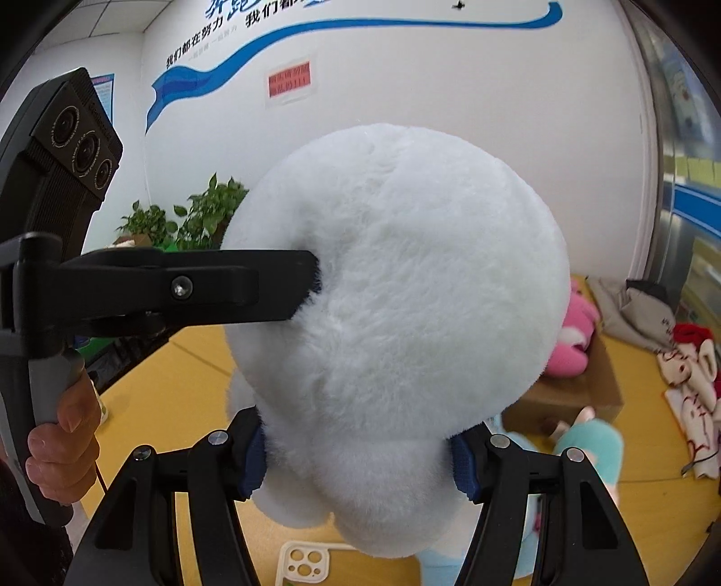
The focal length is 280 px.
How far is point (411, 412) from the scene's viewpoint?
0.07m

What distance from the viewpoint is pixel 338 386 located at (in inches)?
2.85

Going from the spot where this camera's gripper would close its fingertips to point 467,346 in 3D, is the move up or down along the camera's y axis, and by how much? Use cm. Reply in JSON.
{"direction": "up", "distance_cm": 2.7}

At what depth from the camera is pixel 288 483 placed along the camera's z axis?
0.09 m

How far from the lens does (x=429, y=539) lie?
8.5 centimetres

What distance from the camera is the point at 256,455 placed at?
0.262 feet

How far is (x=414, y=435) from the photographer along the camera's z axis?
0.248 ft

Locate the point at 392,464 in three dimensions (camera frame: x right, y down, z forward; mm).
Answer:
(11, 48, 77)

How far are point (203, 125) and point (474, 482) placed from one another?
58.14 inches

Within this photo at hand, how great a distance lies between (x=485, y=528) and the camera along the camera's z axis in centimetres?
4.2

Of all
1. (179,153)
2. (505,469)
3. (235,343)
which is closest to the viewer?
(505,469)

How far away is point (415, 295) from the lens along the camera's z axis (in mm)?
69

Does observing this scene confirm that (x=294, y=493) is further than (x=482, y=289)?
Yes

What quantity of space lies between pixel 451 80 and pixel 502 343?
1054 mm

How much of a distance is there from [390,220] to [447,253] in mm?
17

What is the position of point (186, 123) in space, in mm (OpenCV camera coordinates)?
(-845, -922, 934)

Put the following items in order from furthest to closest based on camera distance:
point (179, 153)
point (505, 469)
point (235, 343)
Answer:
point (179, 153), point (235, 343), point (505, 469)

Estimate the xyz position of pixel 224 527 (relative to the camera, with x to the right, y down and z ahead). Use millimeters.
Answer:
(-29, 48, 41)

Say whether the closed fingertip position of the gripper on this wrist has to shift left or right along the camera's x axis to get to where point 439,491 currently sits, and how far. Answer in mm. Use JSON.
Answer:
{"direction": "right", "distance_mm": 29}

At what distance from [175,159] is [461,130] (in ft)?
4.50

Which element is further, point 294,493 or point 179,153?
point 179,153

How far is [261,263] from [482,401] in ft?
0.24

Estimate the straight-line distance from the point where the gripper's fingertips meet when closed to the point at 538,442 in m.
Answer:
0.32

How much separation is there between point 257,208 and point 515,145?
3.440ft

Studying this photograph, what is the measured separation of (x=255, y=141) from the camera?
949 mm

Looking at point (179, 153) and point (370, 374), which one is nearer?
point (370, 374)

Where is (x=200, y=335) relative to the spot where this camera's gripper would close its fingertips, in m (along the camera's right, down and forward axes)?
(-0.352, 0.020, 0.414)
